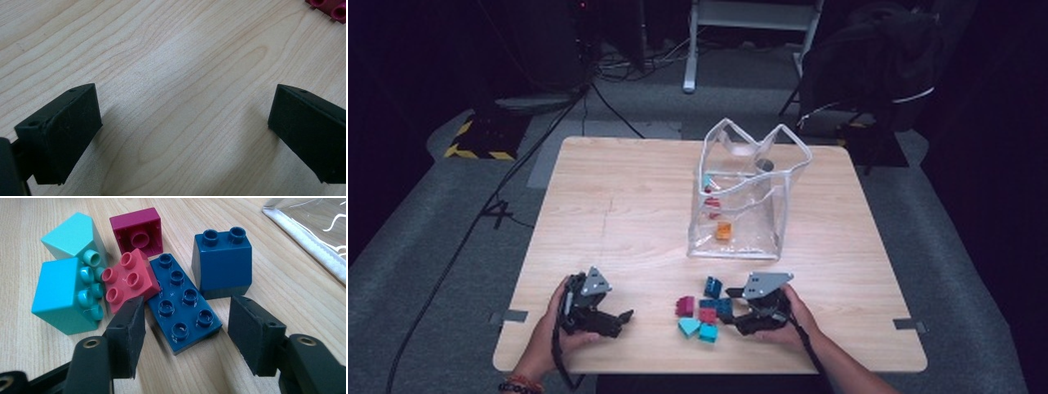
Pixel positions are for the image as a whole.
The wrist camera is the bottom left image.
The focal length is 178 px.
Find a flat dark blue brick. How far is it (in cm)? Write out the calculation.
Position in the image: (180, 303)
Endpoints: (153, 313), (196, 289)
Span in the image = √((196 - 153)² + (313 - 289)²) = 49 px
Physical span ≈ 2.8 cm
Distance = focal length × physical span / span in the image = 178 × 2.8 / 49 = 10.2 cm
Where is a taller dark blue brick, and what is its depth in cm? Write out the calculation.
Position in the image: (222, 262)
Endpoints: (221, 231), (221, 297)
Span in the image = 297 - 231 = 66 px
Physical span ≈ 4.1 cm
Distance = focal length × physical span / span in the image = 178 × 4.1 / 66 = 11.1 cm
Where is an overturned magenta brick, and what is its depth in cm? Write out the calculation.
Position in the image: (139, 231)
Endpoints: (117, 240), (160, 229)
Span in the image = √((160 - 117)² + (240 - 229)²) = 44 px
Physical span ≈ 3.1 cm
Distance = focal length × physical span / span in the image = 178 × 3.1 / 44 = 12.5 cm
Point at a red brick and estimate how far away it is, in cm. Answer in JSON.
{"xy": [126, 281], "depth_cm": 10.2}
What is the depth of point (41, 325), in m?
0.11
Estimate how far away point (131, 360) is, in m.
0.07
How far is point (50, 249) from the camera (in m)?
0.11
